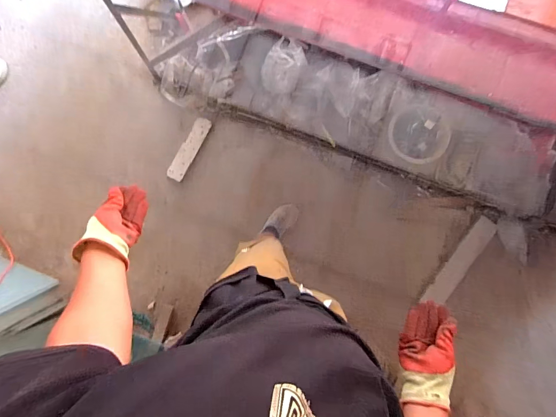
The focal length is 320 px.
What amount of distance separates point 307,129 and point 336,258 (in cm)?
72.0

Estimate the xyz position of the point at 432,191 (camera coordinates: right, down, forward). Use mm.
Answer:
(729, -80, 1531)

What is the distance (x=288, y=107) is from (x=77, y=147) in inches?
42.56

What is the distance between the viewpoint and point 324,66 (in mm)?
1289

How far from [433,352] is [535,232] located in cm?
131.5

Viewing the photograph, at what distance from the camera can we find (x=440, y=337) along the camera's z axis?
0.655 metres

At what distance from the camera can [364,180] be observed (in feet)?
5.223

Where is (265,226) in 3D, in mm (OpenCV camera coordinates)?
(-61, 83, 1482)

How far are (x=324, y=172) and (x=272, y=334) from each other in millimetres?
1317

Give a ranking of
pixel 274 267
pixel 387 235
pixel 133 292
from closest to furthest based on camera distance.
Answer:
pixel 274 267
pixel 133 292
pixel 387 235

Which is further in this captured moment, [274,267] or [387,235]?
[387,235]

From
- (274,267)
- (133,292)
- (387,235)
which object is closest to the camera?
(274,267)

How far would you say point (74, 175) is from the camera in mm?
1547

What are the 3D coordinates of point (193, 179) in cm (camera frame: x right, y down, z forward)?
(-41.4, -14.0, 153.3)

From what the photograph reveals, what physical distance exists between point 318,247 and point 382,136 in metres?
0.665

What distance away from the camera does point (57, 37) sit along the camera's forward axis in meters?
1.588

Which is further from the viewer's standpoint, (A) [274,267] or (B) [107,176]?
(B) [107,176]

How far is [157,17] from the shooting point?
5.341 ft

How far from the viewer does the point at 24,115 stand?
1537 millimetres

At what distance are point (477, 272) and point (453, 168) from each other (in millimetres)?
538

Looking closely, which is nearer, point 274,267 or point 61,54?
point 274,267

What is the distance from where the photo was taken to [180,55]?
1.489 metres

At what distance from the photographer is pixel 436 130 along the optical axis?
51.68 inches
